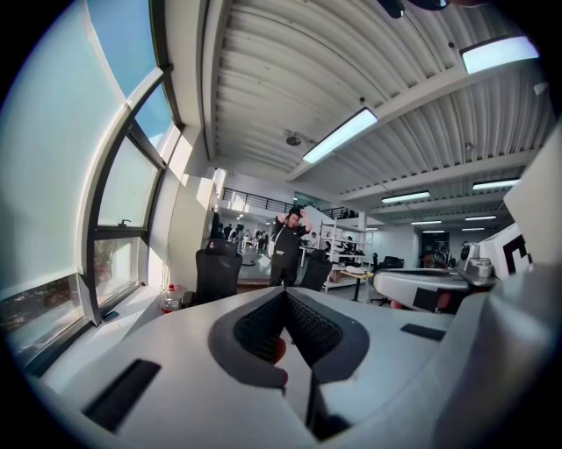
0.61 meters — is point (170, 155) closer than that to the camera?

nope

Estimate the camera's range to point (212, 288). I need it in m.

1.20 meters

How far does the camera sit from point (397, 235)? I need it in m.

3.93 meters

Can you tell me whether point (212, 113) or point (358, 246) is closer to the camera?

point (212, 113)

How far from the camera would you say point (193, 117) is? I need it in m.

1.19 meters

Point (193, 117) is how far from point (170, 155)? I need it in m.

0.56 meters

